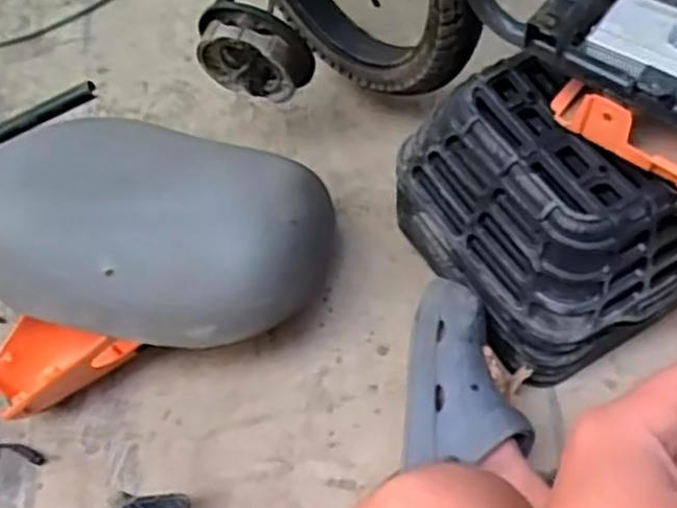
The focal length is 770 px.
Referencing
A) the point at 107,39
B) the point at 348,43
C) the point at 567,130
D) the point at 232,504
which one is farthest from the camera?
the point at 107,39

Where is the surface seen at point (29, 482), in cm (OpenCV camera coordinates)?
(-29.1, 21.5, 74.0)

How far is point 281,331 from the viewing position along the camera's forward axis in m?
0.803

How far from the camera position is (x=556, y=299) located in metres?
0.630

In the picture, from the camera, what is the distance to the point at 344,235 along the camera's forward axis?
0.856 meters

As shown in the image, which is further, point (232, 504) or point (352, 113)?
point (352, 113)

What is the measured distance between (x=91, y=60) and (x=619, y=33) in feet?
2.292

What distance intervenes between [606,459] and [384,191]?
0.671 m

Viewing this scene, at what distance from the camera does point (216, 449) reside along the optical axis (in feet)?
2.447

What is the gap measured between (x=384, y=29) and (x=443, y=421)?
0.562 m

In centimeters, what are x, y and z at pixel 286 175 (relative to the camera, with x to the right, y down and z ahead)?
(-4.9, -7.5, 72.7)

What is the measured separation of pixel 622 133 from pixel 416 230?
24.6 cm

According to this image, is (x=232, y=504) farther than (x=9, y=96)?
No

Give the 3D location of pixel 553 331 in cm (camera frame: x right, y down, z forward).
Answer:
(18.2, 6.6, 64.8)

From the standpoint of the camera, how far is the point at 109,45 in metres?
1.029

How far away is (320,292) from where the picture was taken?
805 mm

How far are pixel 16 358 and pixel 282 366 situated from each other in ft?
0.847

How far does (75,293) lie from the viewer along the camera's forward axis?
687mm

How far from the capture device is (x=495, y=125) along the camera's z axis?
0.631m

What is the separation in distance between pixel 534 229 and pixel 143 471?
0.430m

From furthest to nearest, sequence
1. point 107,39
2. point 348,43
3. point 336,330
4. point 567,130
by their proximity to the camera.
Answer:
1. point 107,39
2. point 348,43
3. point 336,330
4. point 567,130

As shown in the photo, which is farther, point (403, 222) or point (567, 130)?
point (403, 222)

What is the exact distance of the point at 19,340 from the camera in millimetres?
761
